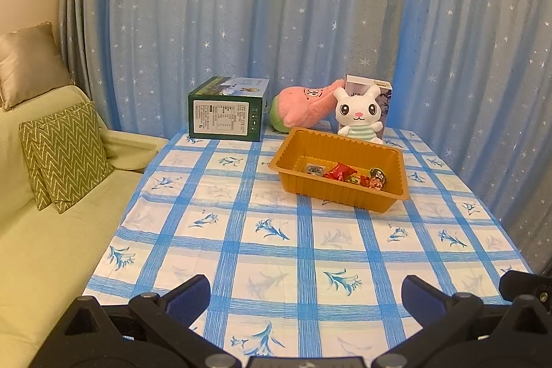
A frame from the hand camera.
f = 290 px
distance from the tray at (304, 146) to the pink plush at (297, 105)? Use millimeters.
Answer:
158
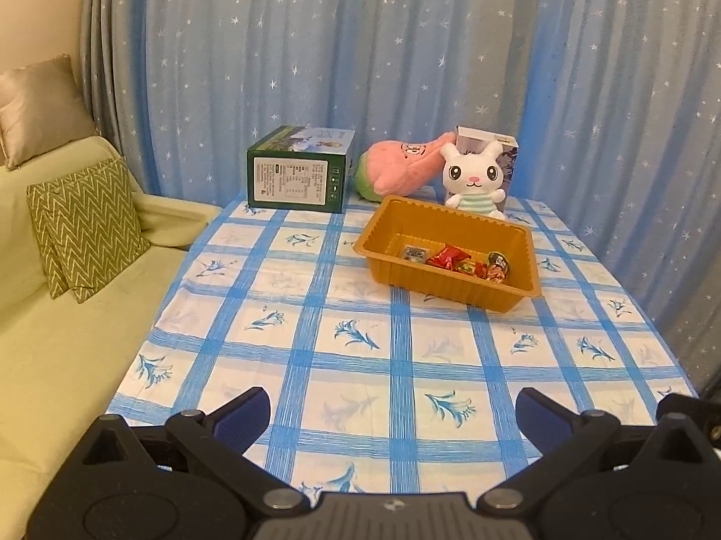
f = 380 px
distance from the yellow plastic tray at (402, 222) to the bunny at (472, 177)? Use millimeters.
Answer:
171
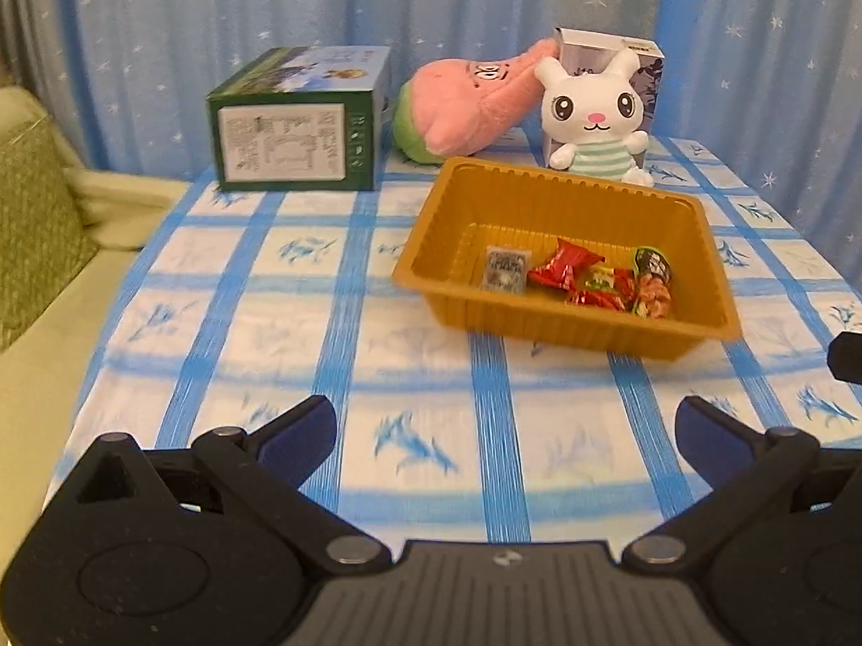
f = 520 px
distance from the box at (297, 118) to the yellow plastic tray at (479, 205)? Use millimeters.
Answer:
234
